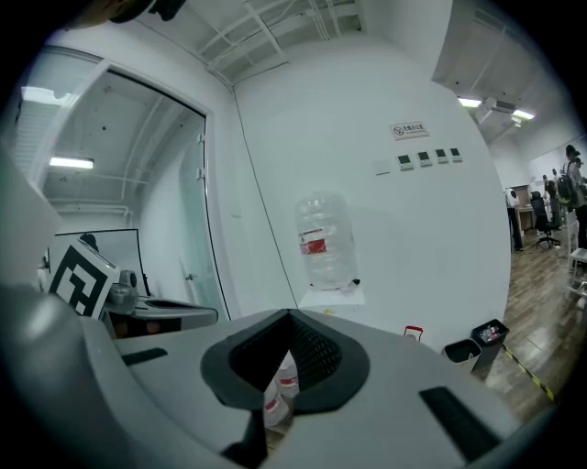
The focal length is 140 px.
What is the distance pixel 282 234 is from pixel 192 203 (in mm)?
781

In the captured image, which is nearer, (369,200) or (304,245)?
(304,245)

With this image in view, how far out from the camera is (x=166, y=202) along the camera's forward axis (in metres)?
1.503

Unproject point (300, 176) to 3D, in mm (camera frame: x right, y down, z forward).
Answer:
(45, -379, 834)

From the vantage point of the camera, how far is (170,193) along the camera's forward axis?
1.444m

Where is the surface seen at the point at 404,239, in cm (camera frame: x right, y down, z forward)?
(61.4, 1.8, 64.2)

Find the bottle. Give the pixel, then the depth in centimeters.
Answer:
[326, 242], 56.4 centimeters

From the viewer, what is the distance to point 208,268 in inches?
32.32

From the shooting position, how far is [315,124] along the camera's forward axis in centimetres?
77.9

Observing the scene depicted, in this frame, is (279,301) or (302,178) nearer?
(302,178)

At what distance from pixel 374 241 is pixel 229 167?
3.692 feet

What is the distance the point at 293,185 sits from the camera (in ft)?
2.797

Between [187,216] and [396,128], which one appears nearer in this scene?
[396,128]

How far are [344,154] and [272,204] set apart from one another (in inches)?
21.77

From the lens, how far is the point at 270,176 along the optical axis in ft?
2.966

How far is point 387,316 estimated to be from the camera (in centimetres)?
66.7

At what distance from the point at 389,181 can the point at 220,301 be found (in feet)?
4.042

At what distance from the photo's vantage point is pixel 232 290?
79.6cm
